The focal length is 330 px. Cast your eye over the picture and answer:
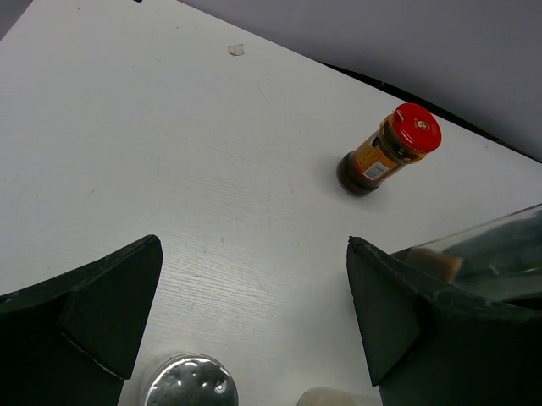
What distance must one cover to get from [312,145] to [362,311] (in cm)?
39.3

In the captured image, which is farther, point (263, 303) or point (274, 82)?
point (274, 82)

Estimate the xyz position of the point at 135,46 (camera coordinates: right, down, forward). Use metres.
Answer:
(-0.180, -0.222, 0.457)

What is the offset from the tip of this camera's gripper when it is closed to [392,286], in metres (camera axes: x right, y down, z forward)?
(0.042, 0.006, -0.055)

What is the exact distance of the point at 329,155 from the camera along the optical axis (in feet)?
1.630

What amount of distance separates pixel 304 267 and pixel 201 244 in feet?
0.431

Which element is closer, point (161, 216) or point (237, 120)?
point (161, 216)

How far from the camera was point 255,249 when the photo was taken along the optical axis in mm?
404

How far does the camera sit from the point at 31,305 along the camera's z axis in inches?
2.78

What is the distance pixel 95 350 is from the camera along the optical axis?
9.3 cm

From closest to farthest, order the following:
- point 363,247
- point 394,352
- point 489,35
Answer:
point 394,352 → point 363,247 → point 489,35

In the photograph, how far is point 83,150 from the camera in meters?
0.380

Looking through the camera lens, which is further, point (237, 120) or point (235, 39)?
point (235, 39)

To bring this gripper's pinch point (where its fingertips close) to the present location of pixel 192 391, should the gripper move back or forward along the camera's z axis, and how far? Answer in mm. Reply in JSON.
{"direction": "forward", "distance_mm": 47}

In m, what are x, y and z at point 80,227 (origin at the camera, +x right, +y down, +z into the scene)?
(-0.195, 0.023, 0.349)

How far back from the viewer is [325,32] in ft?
1.804

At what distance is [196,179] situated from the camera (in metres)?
0.412

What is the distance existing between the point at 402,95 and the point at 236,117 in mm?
364

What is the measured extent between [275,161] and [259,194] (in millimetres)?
58

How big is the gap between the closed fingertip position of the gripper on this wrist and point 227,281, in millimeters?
242

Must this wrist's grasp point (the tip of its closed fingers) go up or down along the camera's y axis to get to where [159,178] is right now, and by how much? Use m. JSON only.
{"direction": "up", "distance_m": 0.049}

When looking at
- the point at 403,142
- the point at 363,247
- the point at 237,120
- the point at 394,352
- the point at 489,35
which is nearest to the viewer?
the point at 394,352

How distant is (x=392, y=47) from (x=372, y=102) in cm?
9.8

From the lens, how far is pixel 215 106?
462mm

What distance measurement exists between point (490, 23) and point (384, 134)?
293mm

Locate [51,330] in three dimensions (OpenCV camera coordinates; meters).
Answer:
(-0.048, 0.028, 0.074)

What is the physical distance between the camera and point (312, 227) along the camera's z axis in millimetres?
442
